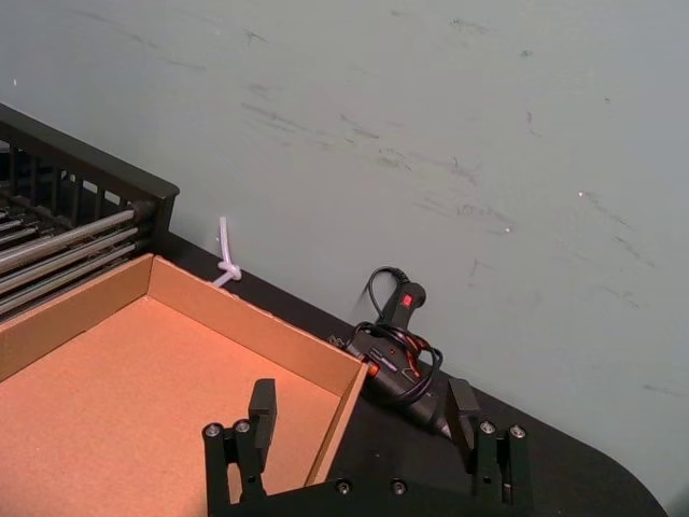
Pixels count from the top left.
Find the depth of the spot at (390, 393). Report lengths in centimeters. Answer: I'd say 33.4 cm.
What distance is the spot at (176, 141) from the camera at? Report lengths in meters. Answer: About 0.434 m from the camera.
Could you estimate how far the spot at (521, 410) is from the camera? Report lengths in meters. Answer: Roughly 0.406 m.
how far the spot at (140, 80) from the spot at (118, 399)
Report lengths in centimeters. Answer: Around 31.9 cm.
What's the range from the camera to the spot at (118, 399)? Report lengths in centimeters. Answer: Close to 26.7 cm.
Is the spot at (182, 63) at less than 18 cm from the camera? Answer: no
